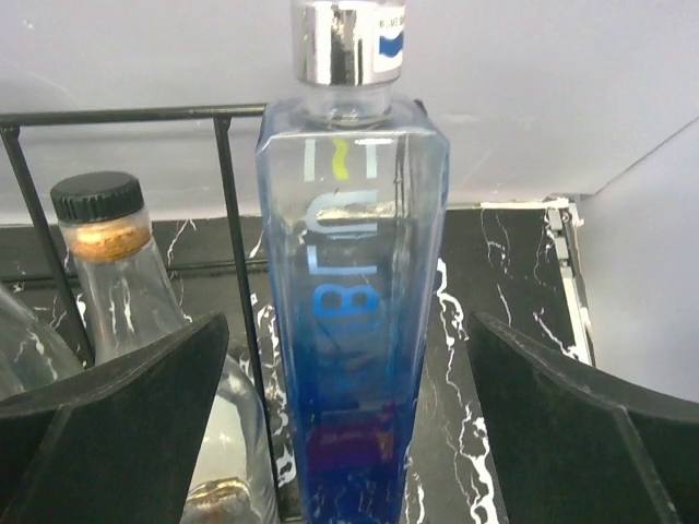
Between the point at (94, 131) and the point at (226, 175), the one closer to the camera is the point at (226, 175).
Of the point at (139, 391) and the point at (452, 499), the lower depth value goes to the point at (139, 391).
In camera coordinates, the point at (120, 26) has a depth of 20.3 cm.
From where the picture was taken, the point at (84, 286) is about 16.3 cm away.
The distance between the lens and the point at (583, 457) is 7.7 cm.
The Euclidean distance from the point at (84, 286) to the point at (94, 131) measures 15.6 cm.
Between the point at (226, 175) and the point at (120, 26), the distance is 9.6 cm.
